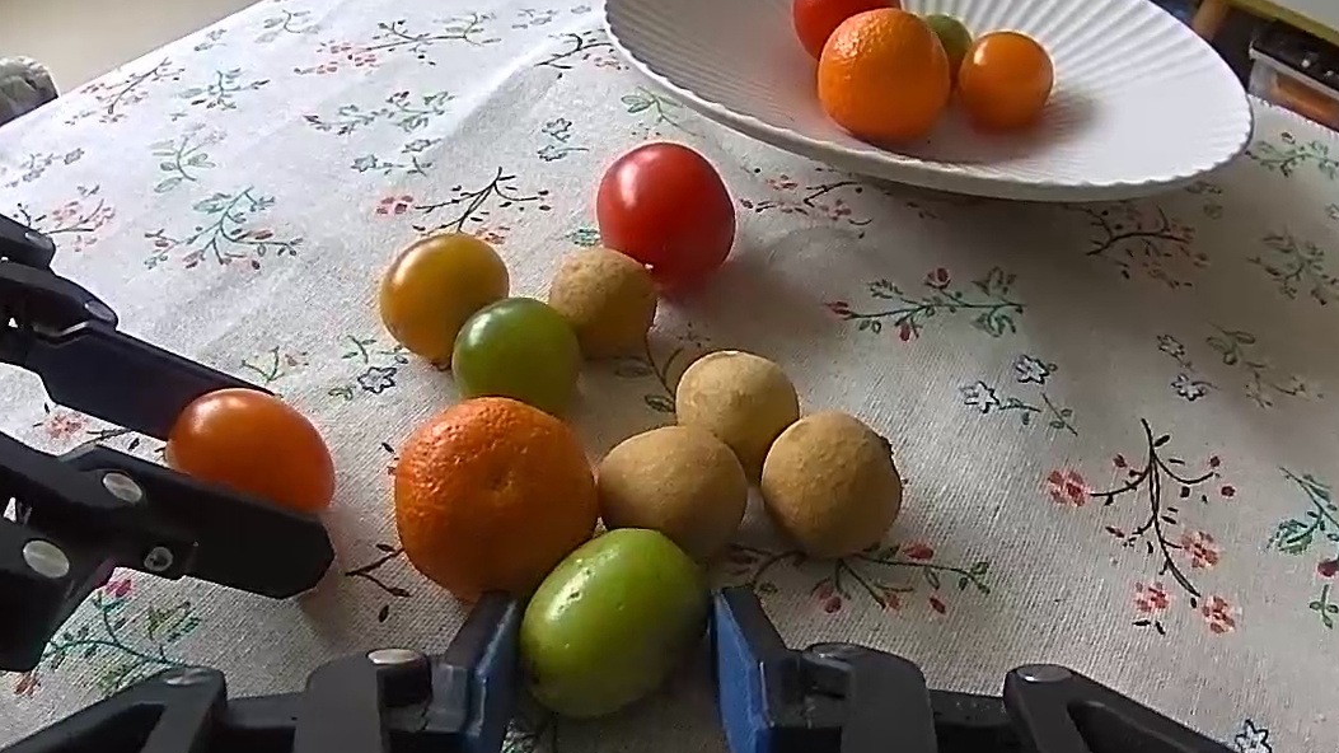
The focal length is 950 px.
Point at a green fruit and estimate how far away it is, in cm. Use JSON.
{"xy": [612, 621], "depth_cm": 13.2}
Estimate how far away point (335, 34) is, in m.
0.363
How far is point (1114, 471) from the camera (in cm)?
18.9
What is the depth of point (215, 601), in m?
0.171
